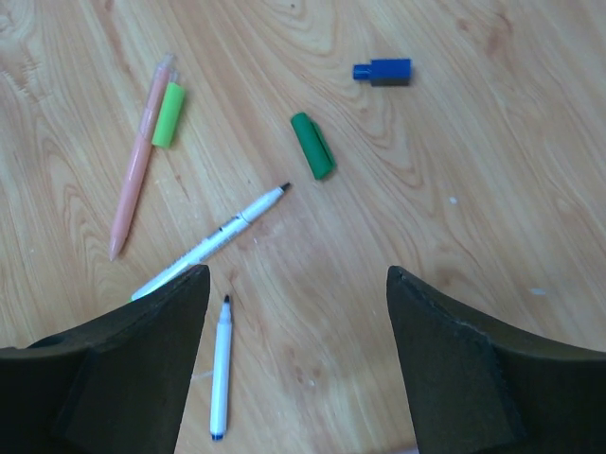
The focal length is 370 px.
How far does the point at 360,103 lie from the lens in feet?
0.73

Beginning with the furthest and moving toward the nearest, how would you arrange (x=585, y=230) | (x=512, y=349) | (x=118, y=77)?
(x=118, y=77)
(x=585, y=230)
(x=512, y=349)

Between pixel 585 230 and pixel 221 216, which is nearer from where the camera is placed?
pixel 585 230

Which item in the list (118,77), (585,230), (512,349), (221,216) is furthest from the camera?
(118,77)

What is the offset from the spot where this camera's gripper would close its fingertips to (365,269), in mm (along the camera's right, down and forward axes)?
(45, 6, 67)

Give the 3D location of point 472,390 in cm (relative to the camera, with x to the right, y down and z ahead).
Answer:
(3.6, 3.4, 7.5)

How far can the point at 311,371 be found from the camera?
21.9cm

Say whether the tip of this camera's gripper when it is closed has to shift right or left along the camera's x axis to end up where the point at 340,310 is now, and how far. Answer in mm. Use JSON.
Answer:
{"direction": "right", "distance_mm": 30}

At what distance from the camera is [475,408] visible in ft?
0.24

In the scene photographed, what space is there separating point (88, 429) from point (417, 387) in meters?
0.09

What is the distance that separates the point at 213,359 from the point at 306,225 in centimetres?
10.4

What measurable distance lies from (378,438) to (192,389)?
4.65 inches

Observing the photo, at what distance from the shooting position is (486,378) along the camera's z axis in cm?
7.0

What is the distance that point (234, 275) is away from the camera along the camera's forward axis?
0.770 feet

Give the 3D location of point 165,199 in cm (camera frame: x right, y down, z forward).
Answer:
(-9.2, -1.7, 25.0)

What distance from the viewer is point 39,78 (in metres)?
0.28

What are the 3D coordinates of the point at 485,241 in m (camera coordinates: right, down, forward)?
(0.102, 0.009, 0.202)

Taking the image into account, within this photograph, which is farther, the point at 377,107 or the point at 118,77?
the point at 118,77

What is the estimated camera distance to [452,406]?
86mm

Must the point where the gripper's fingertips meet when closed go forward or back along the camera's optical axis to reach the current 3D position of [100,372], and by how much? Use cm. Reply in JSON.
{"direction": "back", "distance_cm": 7.8}

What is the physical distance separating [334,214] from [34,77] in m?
0.26

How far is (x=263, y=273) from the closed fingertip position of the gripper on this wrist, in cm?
8.4

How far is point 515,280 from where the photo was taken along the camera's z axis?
19.7 centimetres

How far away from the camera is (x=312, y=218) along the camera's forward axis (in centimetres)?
22.5

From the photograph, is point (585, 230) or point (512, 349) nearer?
point (512, 349)

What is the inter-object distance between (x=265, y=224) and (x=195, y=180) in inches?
2.29

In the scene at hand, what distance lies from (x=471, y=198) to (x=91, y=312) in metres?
0.26
